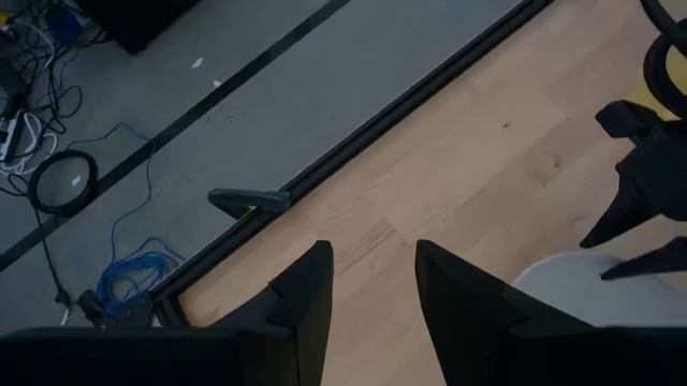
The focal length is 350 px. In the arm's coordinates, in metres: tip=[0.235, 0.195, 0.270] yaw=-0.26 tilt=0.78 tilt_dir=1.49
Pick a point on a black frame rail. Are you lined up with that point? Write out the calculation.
Black frame rail: pixel (306, 181)
Going straight down, the gripper lands at: (402, 322)
Gap right in the picture ≈ -0.103 m
Gap up in the picture ≈ 0.158 m
Picture right, in the arm's axes = (cos(yaw), sin(yaw)) = (cos(-0.26), sin(-0.26)) = (0.966, -0.257)
Picture up, in the arm's axes = (-sin(yaw), cos(yaw)) = (0.257, 0.966)
Move = gap right × picture right + gap up × picture up = -0.103 × (0.966, -0.257) + 0.158 × (0.257, 0.966) = (-0.059, 0.179) m
Goal = tip + move = (0.235, 0.195) + (-0.059, 0.179) = (0.176, 0.374) m
Distance to move = √((-0.059)² + 0.179²) = 0.188 m
Lined up (within 0.02 m)? 0.188 ≥ 0.02, so no
